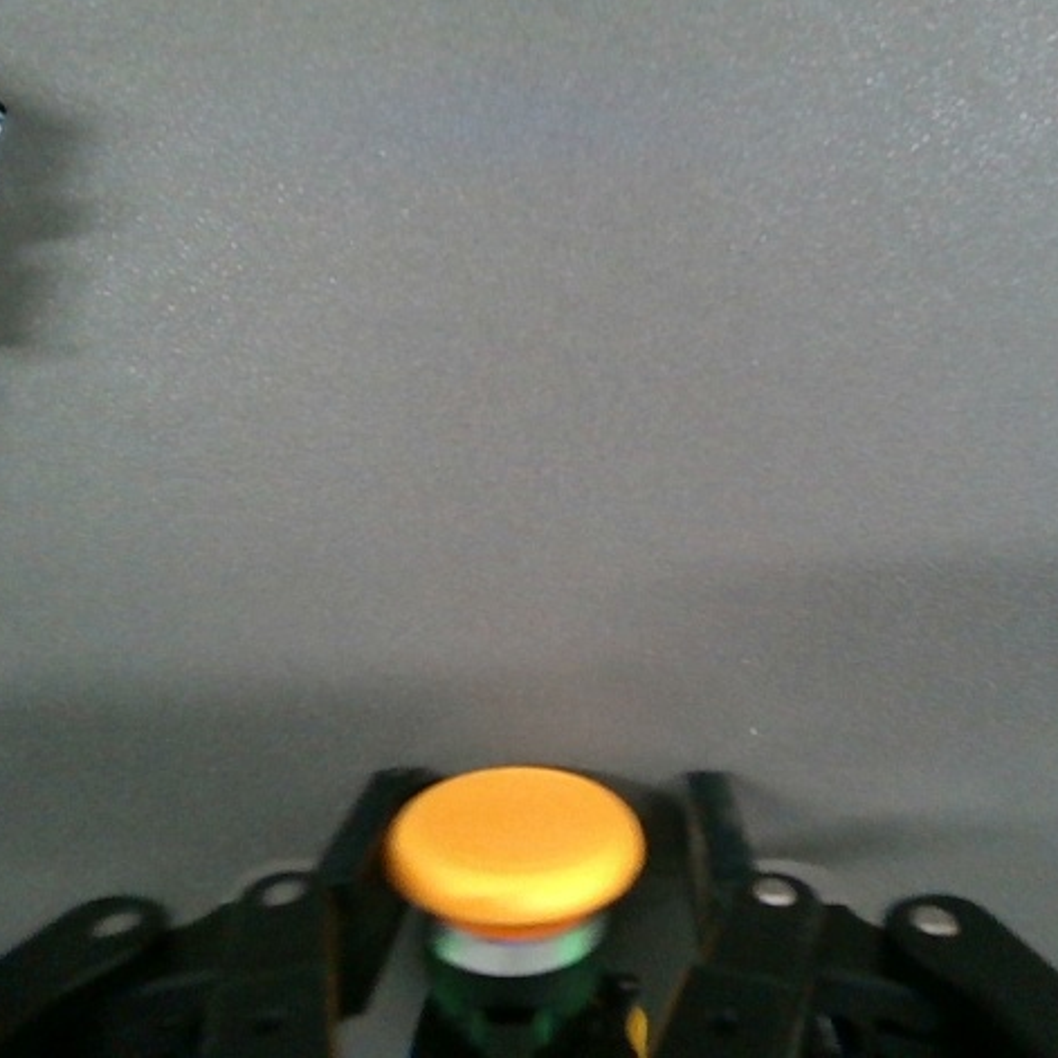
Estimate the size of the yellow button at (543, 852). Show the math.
Real span ~ 4.0 cm
Opposite edges: (387, 852), (643, 852)
Apparent span = 643 - 387 = 256 px
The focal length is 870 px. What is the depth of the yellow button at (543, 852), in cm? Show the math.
Distance = focal length * real span / apparent span = 870 * 4.0 / 256 = 13.6 cm
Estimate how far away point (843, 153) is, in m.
0.142
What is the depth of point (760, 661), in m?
0.153
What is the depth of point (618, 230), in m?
0.144
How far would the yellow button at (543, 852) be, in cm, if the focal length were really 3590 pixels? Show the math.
Distance = focal length * real span / apparent span = 3590 * 4.0 / 256 = 56.1 cm
